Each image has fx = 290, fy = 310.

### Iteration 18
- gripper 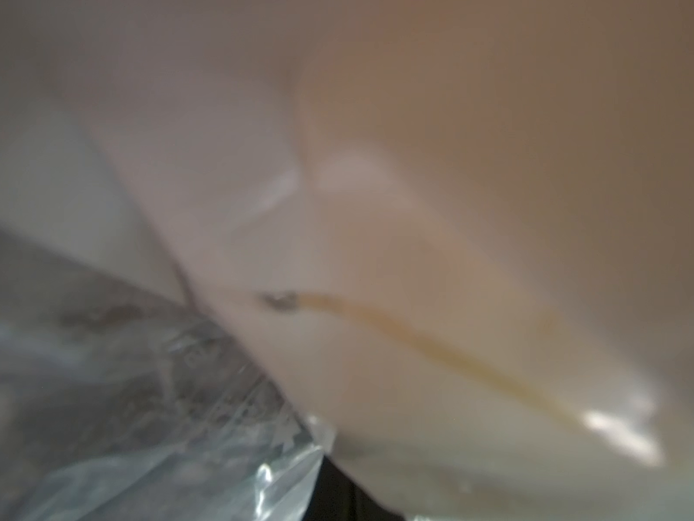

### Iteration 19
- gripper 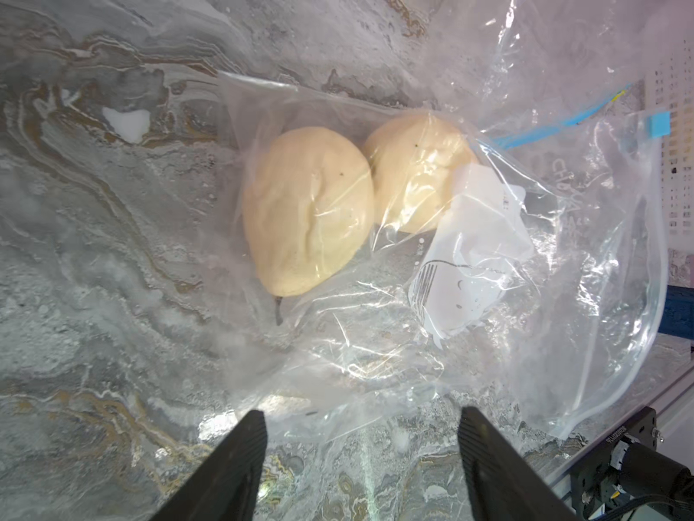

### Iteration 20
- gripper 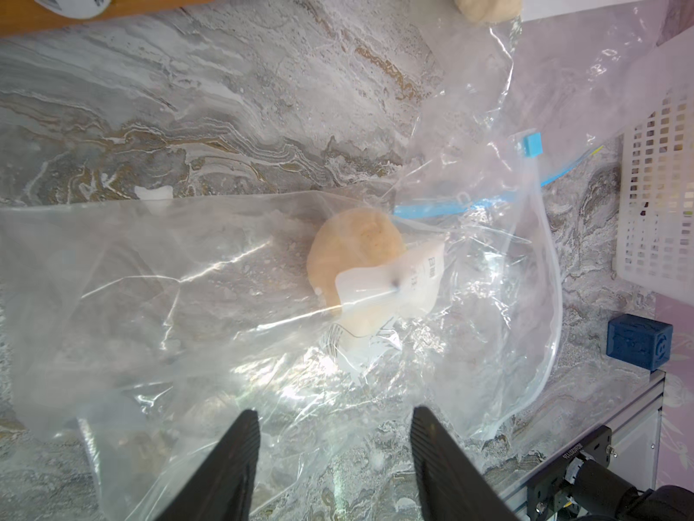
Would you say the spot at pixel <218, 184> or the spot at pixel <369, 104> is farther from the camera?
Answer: The spot at pixel <369, 104>.
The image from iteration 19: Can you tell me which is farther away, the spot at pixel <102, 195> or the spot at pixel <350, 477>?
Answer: The spot at pixel <350, 477>.
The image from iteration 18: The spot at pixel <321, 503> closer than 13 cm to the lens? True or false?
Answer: True.
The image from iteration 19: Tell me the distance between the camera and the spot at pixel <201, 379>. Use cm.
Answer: 19.4 cm.
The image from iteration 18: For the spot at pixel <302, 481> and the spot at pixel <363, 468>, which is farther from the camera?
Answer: The spot at pixel <302, 481>.
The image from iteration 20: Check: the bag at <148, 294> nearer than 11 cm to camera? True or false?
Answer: False.
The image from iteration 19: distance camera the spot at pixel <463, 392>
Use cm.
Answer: 28.0 cm.
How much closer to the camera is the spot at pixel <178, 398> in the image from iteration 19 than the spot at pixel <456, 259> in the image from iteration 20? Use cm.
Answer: 11.9 cm.
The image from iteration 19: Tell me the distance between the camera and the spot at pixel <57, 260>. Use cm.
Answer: 16.4 cm.
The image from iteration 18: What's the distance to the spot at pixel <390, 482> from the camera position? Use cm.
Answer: 9.2 cm.
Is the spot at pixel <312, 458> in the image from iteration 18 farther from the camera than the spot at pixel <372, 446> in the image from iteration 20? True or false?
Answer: False.
